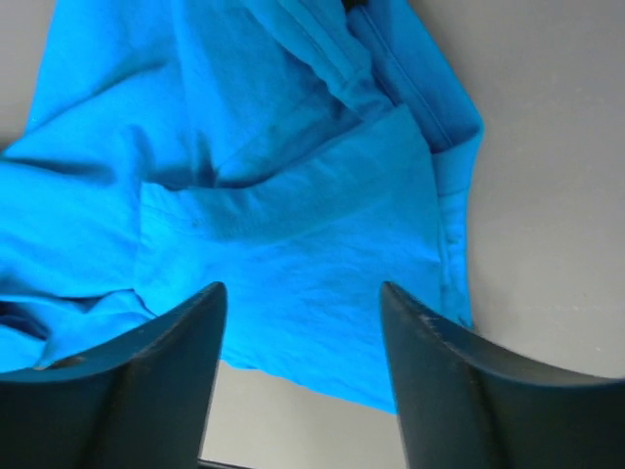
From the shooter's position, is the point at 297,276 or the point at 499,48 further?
the point at 297,276

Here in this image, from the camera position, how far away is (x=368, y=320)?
0.190m

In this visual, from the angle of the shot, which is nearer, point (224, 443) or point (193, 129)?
point (193, 129)

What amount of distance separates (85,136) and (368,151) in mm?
144

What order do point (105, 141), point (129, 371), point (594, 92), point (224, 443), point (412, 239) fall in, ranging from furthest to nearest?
1. point (224, 443)
2. point (105, 141)
3. point (412, 239)
4. point (594, 92)
5. point (129, 371)

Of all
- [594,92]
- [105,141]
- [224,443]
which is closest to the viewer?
[594,92]

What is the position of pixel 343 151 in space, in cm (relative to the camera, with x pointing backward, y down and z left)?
(-14.9, -3.3, -1.2)

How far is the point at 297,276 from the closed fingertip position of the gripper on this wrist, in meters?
0.042

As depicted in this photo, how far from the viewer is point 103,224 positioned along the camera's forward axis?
220mm

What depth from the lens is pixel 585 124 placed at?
0.450 ft

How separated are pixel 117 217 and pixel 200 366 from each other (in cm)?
13.6

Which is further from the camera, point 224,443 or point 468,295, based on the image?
point 224,443

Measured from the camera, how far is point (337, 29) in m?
0.125

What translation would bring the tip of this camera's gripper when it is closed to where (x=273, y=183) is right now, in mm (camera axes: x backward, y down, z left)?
(-12, -43, 13)

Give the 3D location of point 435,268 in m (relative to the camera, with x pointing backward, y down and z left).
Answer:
(-0.173, 0.014, -0.055)

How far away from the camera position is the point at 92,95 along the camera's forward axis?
18.0cm

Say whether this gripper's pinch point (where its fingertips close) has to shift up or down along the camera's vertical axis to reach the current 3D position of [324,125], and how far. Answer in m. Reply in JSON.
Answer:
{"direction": "up", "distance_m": 0.065}

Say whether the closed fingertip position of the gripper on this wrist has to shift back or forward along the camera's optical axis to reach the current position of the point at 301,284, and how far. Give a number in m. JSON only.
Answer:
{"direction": "forward", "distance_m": 0.044}

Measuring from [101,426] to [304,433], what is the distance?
0.255m

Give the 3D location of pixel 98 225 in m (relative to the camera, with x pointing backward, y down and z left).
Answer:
(-0.222, -0.007, 0.125)

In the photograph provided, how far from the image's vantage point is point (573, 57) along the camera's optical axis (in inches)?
5.07

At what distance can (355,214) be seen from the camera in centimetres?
16.4

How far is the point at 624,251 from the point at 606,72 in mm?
73

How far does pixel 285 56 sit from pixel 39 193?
0.176 m

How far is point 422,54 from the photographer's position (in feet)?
0.444

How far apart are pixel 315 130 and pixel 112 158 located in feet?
0.365

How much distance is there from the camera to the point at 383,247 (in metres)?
0.174
